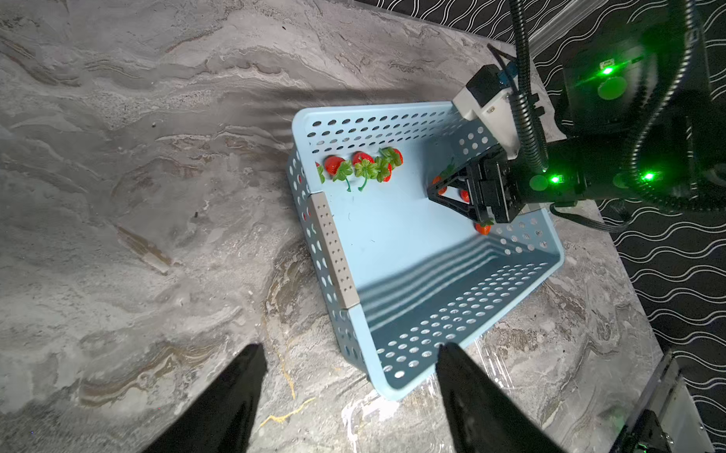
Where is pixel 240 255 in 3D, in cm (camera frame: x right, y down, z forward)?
(-11.0, 2.4, 23.2)

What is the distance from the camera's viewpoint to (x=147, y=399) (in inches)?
7.24

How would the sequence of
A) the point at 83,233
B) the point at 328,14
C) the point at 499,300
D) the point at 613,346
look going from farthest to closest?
the point at 613,346 > the point at 328,14 > the point at 499,300 > the point at 83,233

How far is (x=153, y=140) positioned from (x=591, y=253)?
73.1cm

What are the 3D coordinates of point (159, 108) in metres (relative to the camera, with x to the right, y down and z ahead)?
(-0.184, -0.100, 0.226)

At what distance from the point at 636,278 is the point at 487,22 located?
64.0cm

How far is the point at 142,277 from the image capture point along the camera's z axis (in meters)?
0.196

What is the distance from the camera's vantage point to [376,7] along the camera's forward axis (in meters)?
0.410

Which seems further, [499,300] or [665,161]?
[499,300]

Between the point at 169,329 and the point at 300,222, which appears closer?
the point at 169,329

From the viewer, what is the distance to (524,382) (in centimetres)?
36.6

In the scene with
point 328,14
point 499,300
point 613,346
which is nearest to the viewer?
point 499,300

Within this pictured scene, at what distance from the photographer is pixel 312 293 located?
0.841ft

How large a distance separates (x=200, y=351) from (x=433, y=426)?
0.240m

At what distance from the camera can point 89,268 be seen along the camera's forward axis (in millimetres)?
183

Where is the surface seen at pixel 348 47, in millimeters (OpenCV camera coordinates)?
(-21, -237, 357)

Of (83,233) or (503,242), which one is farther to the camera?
(503,242)

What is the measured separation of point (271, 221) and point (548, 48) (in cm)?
83.3

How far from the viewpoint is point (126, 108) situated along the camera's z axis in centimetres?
21.4

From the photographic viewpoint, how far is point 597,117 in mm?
222

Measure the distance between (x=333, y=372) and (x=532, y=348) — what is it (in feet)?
1.005

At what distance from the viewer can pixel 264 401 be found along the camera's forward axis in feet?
0.714

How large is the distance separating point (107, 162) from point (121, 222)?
0.049 m
